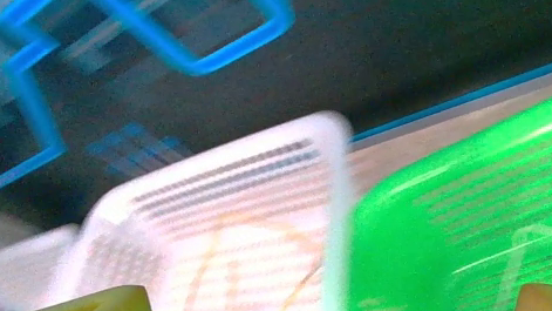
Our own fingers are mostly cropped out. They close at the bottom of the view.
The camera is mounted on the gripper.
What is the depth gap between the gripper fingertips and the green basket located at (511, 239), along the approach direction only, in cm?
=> 19.0
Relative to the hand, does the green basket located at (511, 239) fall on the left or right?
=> right
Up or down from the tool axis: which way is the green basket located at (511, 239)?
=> down
